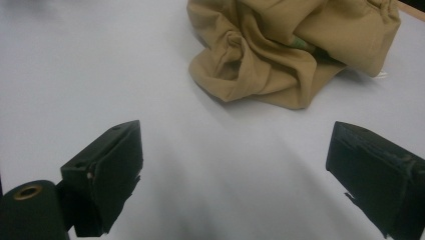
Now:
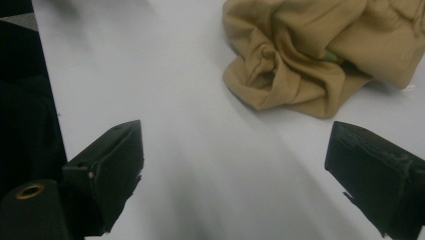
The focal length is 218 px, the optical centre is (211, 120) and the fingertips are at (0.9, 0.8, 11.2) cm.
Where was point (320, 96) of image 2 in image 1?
[292, 86]
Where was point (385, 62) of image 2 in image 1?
[356, 48]
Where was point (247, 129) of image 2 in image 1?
[214, 123]
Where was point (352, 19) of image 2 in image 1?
[319, 2]
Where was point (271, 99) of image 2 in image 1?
[238, 89]
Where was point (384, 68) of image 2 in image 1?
[355, 54]
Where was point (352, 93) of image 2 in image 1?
[325, 82]
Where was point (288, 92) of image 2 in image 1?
[256, 82]
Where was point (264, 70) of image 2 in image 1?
[230, 59]
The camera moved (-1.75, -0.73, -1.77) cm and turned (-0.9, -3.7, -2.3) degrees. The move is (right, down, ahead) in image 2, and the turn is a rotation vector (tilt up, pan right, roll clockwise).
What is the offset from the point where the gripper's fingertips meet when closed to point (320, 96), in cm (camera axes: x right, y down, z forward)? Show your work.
In image 1: (292, 86)
Lens distortion: small
Without the rotation = (292, 86) rotated by (0.9, 3.7, 2.3) degrees = (310, 85)
Shift in y = 85 - 96 = -11 px
Pixels from centre = 85 - 120 = -35 px
Depth = (focal length · move down - pixels from centre · move ahead) / shift = (218 · (-0.73) - (-35) · (-1.77)) / (-11) = (-159.14 - 61.95) / (-11) = -221.09 / (-11) = 20.1 cm
Right of the camera = (x - centre x) · depth / focal length = (320 - 211) · 20.1 / 218 = 10.1 cm
Down from the camera = (y - centre y) · depth / focal length = (96 - 120) · 20.1 / 218 = -2.2 cm
Offset = (right, down, depth) - fingertips = (10.1, -2.2, 20.1) - (0.9, 0.8, 11.2) = (9.2, -3.0, 8.9) cm
Between the fingers? no
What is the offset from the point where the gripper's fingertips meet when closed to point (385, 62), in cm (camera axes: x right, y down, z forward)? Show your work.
In image 1: (356, 48)
Lens distortion: small
Without the rotation = (356, 48) rotated by (0.9, 3.7, 2.3) degrees = (381, 47)
Shift in y = 47 - 62 = -15 px
Pixels from centre = 47 - 120 = -73 px
Depth = (focal length · move down - pixels from centre · move ahead) / shift = (218 · (-0.73) - (-73) · (-1.77)) / (-15) = (-159.14 - 129.21) / (-15) = -288.35 / (-15) = 19.2 cm
Right of the camera ≈ 15.5 cm
Down from the camera ≈ -5.2 cm
Offset = (right, down, depth) - fingertips = (15.5, -5.2, 19.2) - (0.9, 0.8, 11.2) = (14.6, -6.0, 8.0) cm
Between the fingers? no
